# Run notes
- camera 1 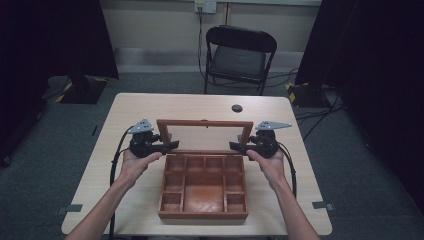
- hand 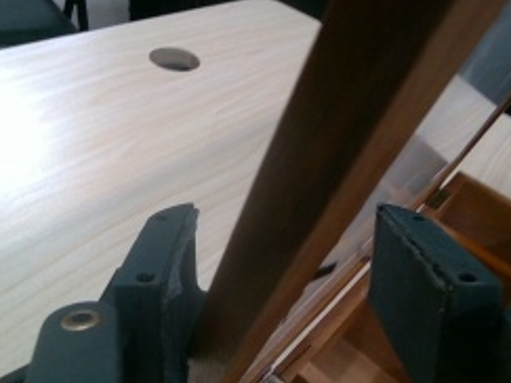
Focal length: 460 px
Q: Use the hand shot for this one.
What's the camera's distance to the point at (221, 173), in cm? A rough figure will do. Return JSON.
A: {"answer_cm": 33}
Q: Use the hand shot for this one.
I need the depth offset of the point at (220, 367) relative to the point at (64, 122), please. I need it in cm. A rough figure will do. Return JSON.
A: {"answer_cm": -27}
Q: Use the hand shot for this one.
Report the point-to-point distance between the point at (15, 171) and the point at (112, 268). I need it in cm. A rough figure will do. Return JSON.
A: {"answer_cm": 10}
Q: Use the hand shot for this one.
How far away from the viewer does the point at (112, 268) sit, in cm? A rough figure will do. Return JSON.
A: {"answer_cm": 25}
